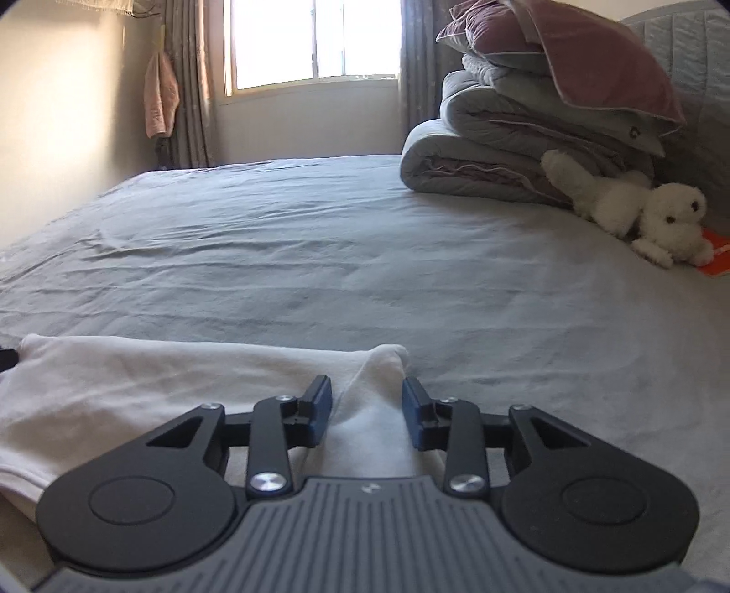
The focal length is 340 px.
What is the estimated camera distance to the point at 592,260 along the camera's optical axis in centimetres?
34.5

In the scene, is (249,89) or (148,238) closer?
(148,238)

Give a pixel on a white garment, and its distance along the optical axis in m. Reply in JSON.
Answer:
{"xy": [137, 388], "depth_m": 0.143}

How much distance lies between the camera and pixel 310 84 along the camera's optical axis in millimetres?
2055

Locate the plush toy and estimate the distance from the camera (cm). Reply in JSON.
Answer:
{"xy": [639, 205], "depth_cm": 38.1}

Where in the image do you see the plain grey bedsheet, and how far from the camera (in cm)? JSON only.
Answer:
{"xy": [365, 256], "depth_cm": 37.2}

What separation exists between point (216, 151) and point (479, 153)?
2314mm

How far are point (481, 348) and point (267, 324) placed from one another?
16.5 centimetres

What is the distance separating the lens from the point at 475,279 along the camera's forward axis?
1.036 ft

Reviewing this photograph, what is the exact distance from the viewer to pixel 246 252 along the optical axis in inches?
15.70

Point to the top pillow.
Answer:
[593, 50]

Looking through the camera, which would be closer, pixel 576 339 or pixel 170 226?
pixel 576 339

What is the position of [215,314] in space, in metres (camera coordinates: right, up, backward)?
(-0.134, -0.010, -0.277)

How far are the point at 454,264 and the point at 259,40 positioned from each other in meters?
2.717

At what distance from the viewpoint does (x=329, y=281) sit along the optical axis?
32.3 centimetres

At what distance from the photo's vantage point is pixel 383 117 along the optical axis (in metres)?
2.131

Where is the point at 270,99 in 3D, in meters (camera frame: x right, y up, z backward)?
(-0.718, 1.502, -2.097)

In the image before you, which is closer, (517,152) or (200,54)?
(517,152)

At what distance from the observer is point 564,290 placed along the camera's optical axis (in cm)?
29.2

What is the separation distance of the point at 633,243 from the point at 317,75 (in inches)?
97.85

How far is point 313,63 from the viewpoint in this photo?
80.49 inches
